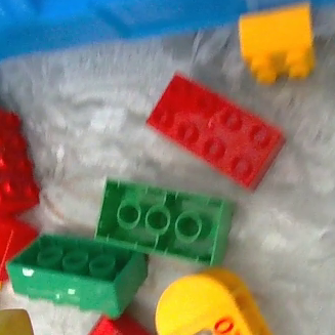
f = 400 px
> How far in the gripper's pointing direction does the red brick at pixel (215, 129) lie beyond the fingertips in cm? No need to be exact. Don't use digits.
Twelve centimetres
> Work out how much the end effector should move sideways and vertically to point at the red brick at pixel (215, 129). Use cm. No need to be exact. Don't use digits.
Right: one centimetre and up: one centimetre
